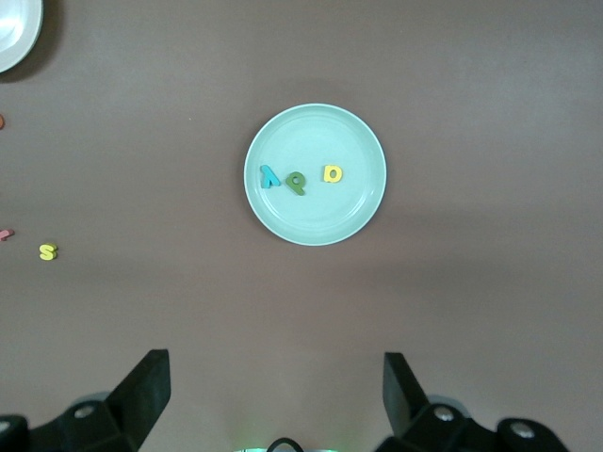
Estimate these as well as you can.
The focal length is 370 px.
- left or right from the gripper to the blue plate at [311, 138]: right
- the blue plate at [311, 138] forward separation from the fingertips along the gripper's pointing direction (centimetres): 36.9
